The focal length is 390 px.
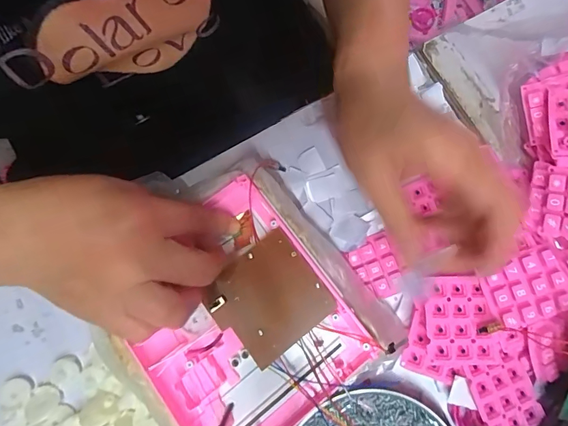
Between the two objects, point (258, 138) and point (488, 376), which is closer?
point (488, 376)

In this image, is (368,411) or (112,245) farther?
(368,411)

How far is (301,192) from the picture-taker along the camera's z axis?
0.334 meters

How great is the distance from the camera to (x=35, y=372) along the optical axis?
0.343 meters

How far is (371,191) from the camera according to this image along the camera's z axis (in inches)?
8.73

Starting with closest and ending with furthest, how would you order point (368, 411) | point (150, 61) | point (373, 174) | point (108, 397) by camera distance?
point (373, 174)
point (150, 61)
point (368, 411)
point (108, 397)

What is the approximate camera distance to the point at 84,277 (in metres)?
0.228

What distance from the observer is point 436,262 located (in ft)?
0.674

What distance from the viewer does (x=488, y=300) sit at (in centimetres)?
26.9

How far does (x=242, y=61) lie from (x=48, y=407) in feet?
1.044

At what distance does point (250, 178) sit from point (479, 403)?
23.1 centimetres

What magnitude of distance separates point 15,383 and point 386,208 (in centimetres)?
31.8

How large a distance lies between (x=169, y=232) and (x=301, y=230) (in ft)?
0.304

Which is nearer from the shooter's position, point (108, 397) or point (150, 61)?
point (150, 61)

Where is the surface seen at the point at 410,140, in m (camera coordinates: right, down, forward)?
(0.069, -0.040, 0.199)

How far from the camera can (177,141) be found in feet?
1.456

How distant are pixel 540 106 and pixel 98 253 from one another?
0.312m

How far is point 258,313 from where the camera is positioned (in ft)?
0.945

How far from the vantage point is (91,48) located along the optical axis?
219 millimetres

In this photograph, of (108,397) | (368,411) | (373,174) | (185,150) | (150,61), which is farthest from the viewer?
(185,150)

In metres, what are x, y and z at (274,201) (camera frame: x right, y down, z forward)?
(-0.006, -0.010, 0.300)

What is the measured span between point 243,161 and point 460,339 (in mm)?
212

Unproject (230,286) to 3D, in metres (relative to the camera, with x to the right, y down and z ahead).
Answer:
(-0.036, 0.051, 0.292)
